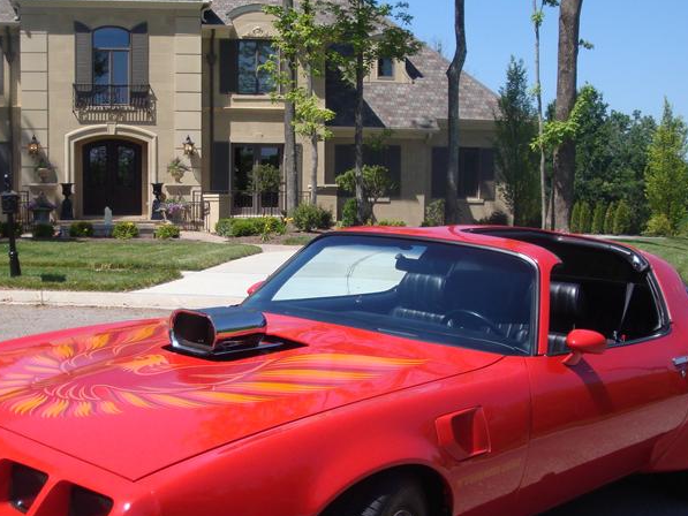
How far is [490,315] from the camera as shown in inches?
169

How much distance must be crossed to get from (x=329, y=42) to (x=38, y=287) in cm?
1530

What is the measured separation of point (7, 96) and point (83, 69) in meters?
2.71

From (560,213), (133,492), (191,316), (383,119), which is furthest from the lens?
(383,119)

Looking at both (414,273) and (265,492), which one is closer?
(265,492)

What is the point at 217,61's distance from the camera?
30.9 m

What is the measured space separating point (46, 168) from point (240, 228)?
739 cm

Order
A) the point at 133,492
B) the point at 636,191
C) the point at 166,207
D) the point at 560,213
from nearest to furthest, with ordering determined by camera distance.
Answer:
the point at 133,492 < the point at 560,213 < the point at 166,207 < the point at 636,191

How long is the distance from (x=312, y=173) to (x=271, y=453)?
27.6 meters

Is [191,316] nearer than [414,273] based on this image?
Yes

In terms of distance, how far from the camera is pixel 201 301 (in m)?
13.1

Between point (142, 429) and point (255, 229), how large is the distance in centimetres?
2322

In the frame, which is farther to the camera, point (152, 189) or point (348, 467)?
point (152, 189)

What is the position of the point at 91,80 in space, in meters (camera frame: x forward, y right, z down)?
(29.70, -7.63, -5.38)

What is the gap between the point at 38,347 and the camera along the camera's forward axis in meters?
4.17

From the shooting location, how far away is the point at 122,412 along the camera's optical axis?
3.01m

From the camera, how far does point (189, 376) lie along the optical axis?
3.43 metres

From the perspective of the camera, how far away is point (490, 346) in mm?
4037

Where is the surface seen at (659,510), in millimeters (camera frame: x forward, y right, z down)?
(5216, 1640, 1320)

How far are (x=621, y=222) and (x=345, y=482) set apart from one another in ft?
148

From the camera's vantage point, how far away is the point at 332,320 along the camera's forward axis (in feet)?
14.3

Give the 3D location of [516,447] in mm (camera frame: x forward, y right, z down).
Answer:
(3702, 642, 707)

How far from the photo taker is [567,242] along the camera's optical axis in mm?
5403
